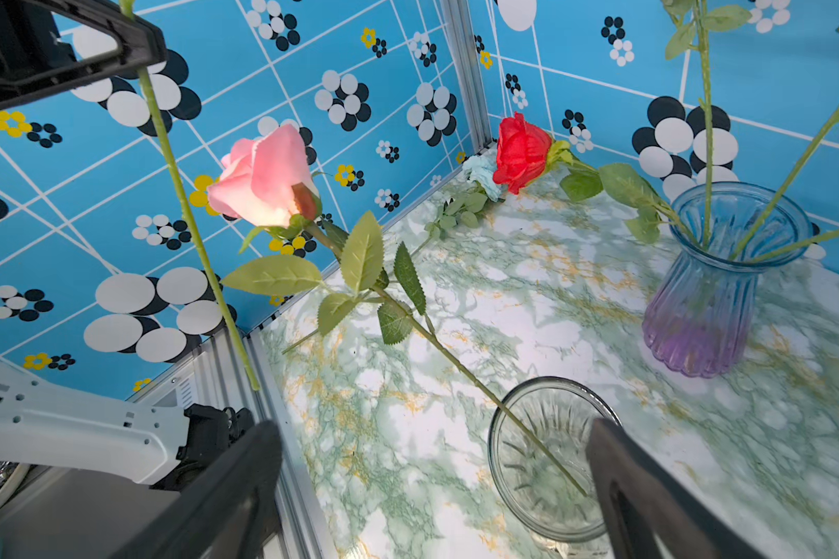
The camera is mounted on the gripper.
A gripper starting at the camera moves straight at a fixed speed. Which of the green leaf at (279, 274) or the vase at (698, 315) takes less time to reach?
the green leaf

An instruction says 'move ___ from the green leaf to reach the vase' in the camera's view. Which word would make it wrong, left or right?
left

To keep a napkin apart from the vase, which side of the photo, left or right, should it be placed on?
left

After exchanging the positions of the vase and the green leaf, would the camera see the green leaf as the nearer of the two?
no

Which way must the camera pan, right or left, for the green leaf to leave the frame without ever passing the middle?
right

